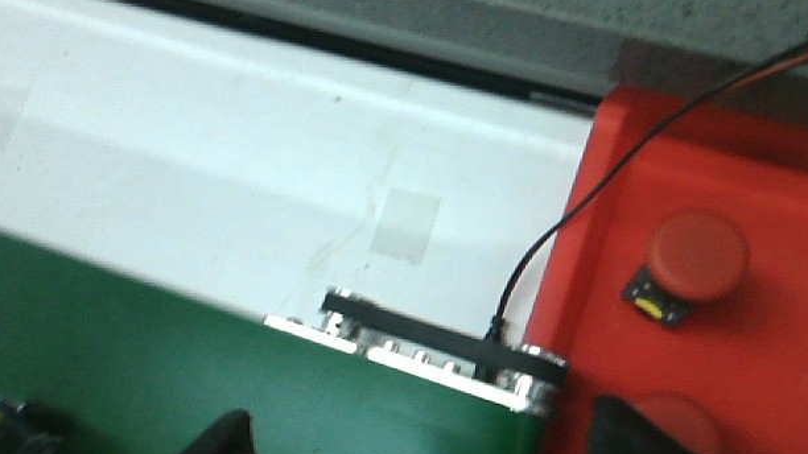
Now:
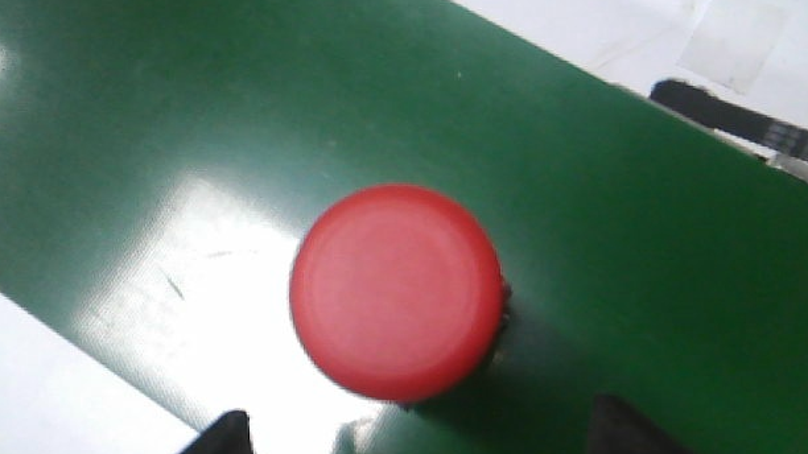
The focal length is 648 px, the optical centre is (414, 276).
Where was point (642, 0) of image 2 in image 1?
[339, 209]
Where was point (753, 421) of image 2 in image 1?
out of view
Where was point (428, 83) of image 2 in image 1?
[144, 345]
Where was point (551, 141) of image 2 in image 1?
[226, 370]
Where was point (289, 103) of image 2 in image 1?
[57, 377]
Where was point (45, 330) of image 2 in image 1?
out of view
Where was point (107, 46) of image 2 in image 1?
out of view
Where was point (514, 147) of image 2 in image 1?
[203, 378]
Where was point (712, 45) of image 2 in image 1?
[391, 233]
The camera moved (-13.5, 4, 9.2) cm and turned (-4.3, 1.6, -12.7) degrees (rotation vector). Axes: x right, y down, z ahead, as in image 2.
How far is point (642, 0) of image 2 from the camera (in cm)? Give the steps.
In image 1: (339, 209)
Lens distortion: small
Without the rotation = (339, 209) rotated by (4.3, -1.6, 12.7) degrees = (342, 142)
Disparity in x = 342 - 642 = -300 px
Pixels from centre = 342 - 414 = -72 px
Depth = (focal length * move right - pixels from centre * move ahead) / disparity = (648 * (-13.5) - (-72) * 9.2) / (-300) = (-8748 - (-662.4)) / (-300) = -8085.6 / (-300) = 27.0 cm
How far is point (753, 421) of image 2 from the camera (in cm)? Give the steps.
In image 1: out of view, so can't triangulate
Depth ≈ 17.5 cm
